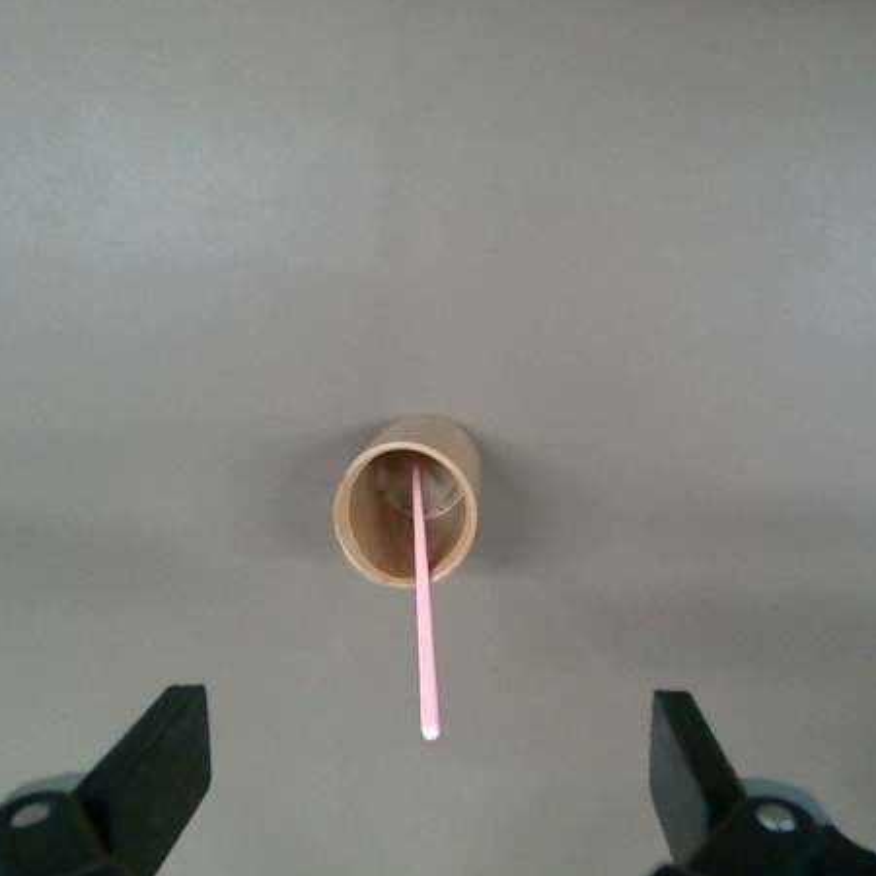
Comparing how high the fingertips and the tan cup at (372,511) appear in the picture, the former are lower.
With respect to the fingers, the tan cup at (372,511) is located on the left.
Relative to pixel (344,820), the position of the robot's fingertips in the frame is higher.
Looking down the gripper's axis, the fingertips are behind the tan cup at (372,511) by 31 cm.
